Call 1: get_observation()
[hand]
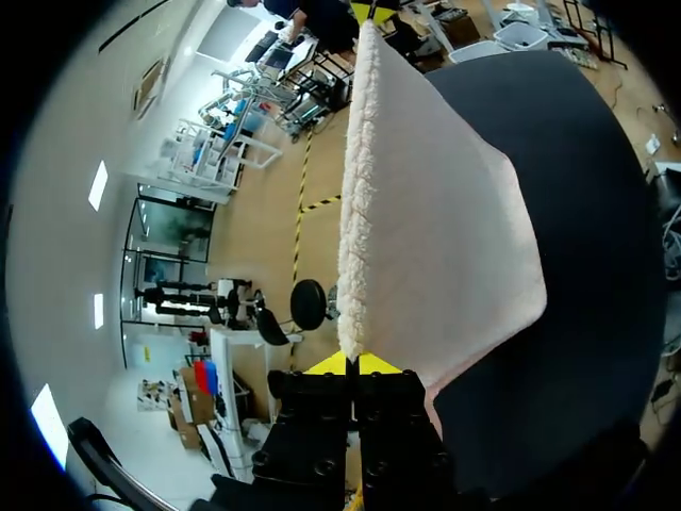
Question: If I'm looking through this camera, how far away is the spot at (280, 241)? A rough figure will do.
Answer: 2.1 meters or so.

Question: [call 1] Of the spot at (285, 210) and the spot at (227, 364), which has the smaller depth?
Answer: That would be the spot at (227, 364).

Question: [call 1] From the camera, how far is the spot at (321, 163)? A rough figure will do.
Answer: Maybe 1.9 meters.

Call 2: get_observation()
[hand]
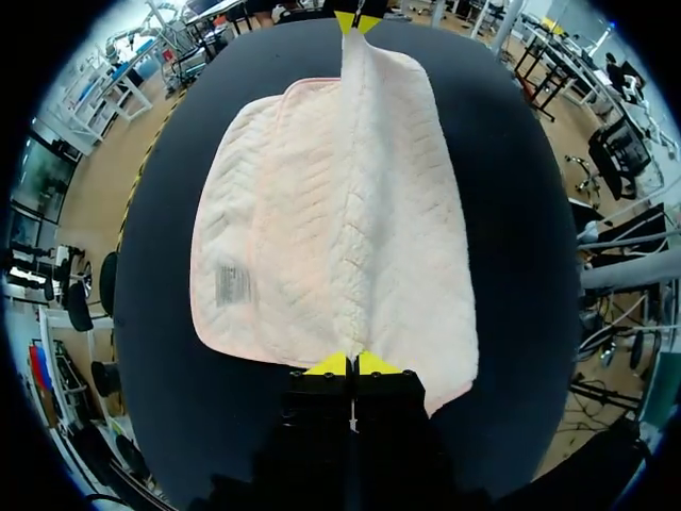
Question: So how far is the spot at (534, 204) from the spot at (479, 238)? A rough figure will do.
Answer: Best guess: 0.1 meters.

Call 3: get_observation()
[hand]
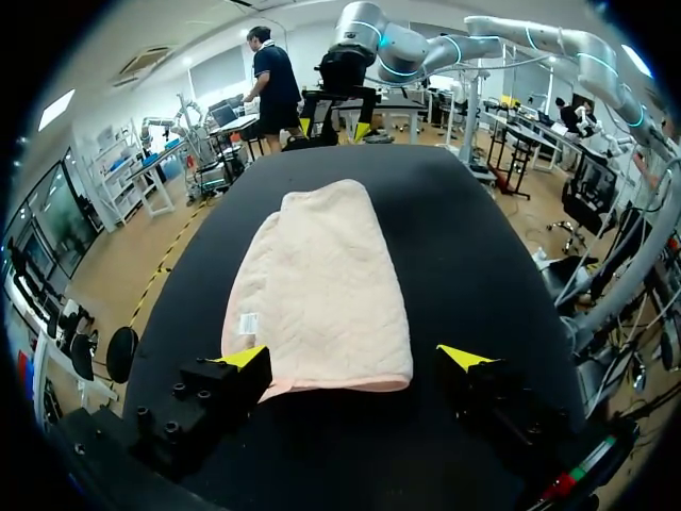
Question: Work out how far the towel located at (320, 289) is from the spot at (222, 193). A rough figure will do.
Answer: Around 2.3 meters, point to point.

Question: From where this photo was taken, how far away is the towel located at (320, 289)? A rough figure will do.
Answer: I'd estimate 0.3 meters.

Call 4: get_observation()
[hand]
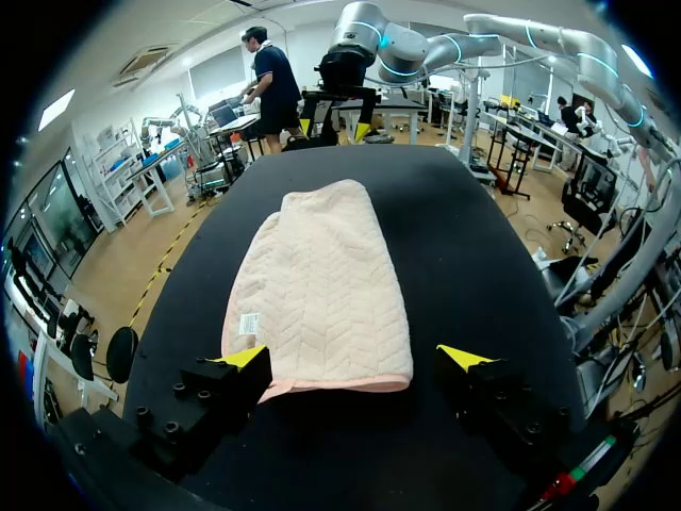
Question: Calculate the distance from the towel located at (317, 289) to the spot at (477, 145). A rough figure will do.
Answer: Somewhere around 3.6 meters.

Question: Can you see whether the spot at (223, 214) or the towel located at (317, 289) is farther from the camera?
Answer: The spot at (223, 214), by depth.

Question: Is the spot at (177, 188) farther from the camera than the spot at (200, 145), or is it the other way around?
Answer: The spot at (177, 188) lies farther out.

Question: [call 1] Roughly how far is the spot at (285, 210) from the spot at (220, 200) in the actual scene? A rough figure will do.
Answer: Straight line: 2.0 meters.

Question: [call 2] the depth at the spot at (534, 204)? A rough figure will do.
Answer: Maybe 0.2 meters.

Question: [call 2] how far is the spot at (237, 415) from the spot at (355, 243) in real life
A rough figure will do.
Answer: roughly 0.2 meters

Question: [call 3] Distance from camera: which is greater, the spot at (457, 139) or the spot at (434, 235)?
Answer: the spot at (457, 139)

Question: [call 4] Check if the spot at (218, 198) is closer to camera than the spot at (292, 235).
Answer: Nope.

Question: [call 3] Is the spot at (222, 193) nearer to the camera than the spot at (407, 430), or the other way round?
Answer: That's the spot at (407, 430).

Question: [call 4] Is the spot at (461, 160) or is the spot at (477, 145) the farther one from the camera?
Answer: Looks like the spot at (477, 145).

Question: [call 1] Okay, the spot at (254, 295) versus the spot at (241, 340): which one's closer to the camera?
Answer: That's the spot at (241, 340).

